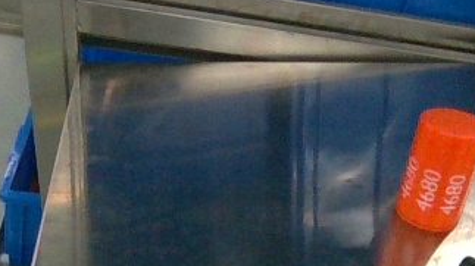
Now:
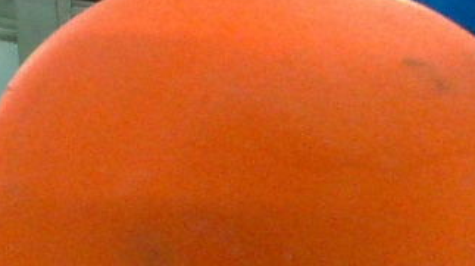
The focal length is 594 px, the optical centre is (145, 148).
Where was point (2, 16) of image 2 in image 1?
[8, 11]
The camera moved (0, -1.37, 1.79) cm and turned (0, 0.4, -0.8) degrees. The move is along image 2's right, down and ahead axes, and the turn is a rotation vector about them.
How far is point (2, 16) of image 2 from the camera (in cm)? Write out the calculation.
Same point in image 1: (8, 11)
Lens distortion: small
With the camera's turn undone = (8, 11) rotated by (0, -0.4, 0.8) degrees = (6, 9)
Shift in y = 9 - 16 = -7 px, too small to triangulate
Depth ≈ 72.8 cm
